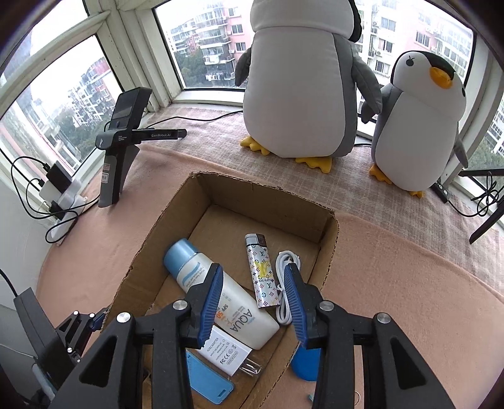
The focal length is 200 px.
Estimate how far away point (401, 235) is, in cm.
20.7
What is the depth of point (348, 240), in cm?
21.5
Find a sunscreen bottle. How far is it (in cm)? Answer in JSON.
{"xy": [241, 306], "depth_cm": 17.1}
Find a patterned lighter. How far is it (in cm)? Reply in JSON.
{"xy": [262, 271], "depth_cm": 18.8}
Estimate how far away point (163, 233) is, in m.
0.199
